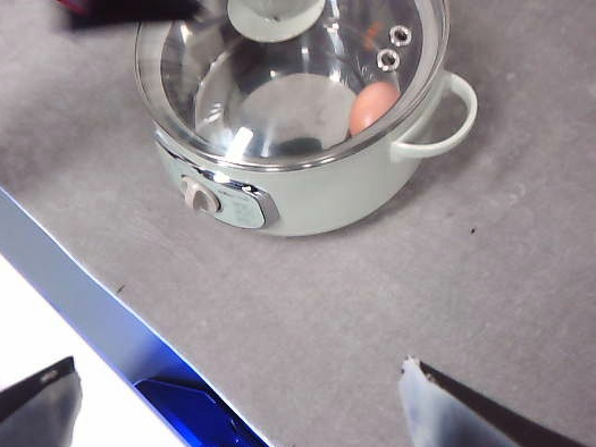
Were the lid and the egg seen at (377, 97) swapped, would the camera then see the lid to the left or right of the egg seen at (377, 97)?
right
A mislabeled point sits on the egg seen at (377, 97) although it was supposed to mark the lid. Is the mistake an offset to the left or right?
right
